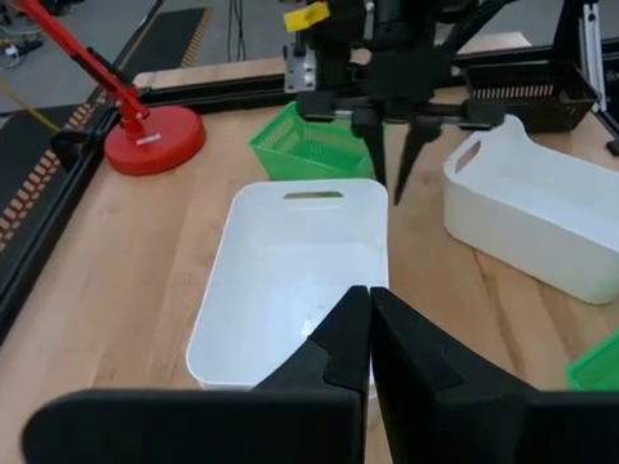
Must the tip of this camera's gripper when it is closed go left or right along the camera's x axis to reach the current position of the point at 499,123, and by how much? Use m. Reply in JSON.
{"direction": "right", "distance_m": 0.146}

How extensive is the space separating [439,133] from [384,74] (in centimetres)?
6.9

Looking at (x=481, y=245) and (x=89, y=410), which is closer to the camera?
(x=89, y=410)

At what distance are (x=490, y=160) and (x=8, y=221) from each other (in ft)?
7.02

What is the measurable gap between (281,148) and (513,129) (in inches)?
11.20

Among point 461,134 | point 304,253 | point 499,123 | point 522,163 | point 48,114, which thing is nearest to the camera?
point 499,123

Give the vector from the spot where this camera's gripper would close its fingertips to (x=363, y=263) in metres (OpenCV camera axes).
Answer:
(0.036, 0.010, 0.288)

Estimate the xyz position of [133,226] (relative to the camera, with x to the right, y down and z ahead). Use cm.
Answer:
(-22.0, -0.7, 53.3)

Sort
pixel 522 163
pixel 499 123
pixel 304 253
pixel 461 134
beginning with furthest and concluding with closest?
pixel 461 134
pixel 522 163
pixel 304 253
pixel 499 123

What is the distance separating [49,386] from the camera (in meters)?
0.39

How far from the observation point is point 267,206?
40.2 centimetres

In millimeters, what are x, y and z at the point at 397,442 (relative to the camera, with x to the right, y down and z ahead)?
(17, 40, 77)

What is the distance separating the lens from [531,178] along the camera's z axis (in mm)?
467

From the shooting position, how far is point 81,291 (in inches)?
18.42

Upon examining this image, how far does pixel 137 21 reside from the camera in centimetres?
371.3

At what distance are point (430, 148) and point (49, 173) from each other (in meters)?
2.17

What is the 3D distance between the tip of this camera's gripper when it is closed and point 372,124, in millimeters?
283

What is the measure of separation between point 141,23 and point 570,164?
3768 millimetres

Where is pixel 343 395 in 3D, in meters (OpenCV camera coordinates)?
(0.003, 0.014, 0.036)

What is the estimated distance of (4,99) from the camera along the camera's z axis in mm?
2918

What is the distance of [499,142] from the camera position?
460mm

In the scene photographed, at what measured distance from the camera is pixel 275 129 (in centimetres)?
55.1

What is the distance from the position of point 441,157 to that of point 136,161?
0.42m

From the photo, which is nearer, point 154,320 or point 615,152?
point 154,320

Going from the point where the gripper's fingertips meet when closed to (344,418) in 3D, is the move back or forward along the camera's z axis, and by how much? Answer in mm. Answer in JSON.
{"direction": "back", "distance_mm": 73}

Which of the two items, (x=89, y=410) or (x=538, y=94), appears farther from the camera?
(x=538, y=94)

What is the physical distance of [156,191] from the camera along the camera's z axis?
57.5 cm
